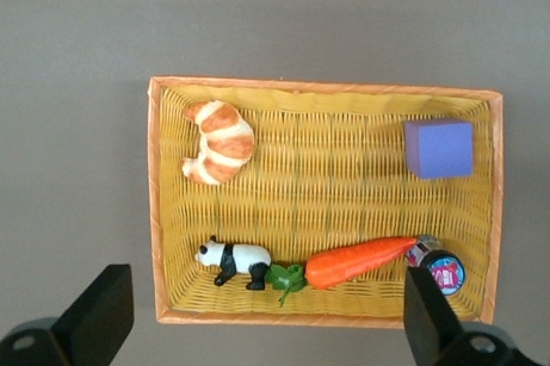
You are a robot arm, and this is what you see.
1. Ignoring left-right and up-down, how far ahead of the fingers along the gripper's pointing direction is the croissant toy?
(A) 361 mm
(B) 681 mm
A
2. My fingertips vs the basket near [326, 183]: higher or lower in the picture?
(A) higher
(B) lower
B
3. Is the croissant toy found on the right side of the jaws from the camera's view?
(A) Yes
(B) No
B
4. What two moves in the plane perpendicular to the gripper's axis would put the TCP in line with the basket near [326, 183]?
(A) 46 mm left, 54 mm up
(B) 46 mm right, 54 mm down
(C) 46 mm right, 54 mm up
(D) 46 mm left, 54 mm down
B
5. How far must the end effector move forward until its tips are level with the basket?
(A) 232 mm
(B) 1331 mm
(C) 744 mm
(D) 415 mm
D
